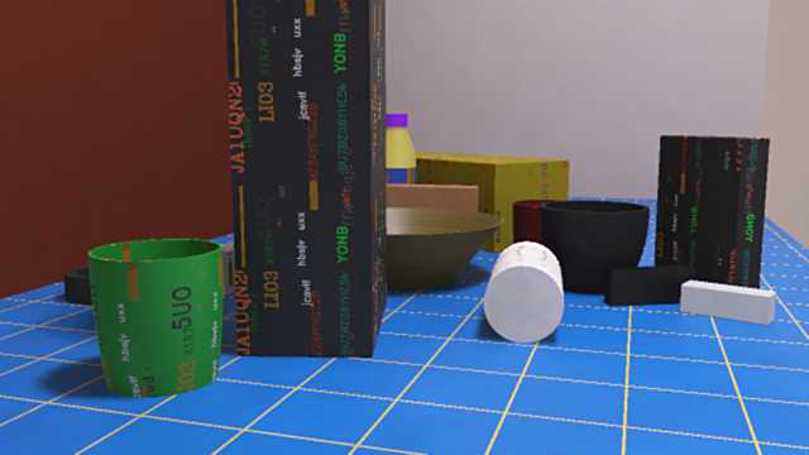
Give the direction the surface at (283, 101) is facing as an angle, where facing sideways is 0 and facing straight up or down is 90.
Roughly 0°
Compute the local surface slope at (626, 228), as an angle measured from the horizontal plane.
Roughly 87°
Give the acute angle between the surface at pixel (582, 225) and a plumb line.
Roughly 3°
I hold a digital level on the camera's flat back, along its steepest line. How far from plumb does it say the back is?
Roughly 8°
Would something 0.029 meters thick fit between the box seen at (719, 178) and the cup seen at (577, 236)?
No
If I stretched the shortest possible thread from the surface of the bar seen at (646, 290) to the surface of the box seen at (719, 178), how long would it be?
Roughly 0.017 meters
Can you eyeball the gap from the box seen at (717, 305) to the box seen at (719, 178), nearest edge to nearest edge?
Roughly 0.020 meters
